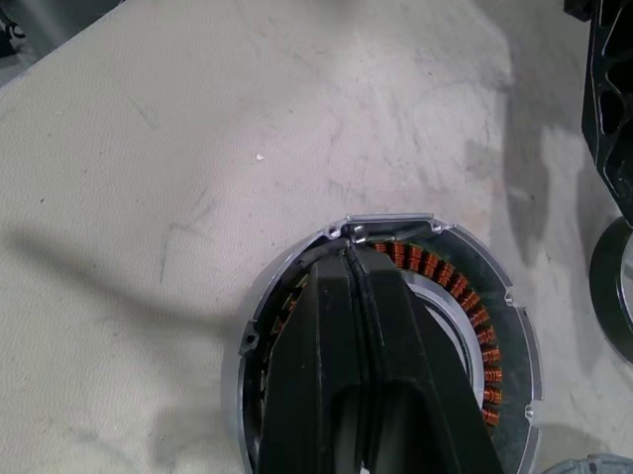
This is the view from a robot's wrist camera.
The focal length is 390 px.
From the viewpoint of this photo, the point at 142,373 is 4.2 in away.
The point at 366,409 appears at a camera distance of 2.4 in.
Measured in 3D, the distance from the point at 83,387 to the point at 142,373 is 0.6 in.
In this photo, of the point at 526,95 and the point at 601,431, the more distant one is the point at 526,95.
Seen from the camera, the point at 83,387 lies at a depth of 4.0 in.
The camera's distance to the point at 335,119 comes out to 5.8 in.
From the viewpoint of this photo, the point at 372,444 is 2.5 in away.
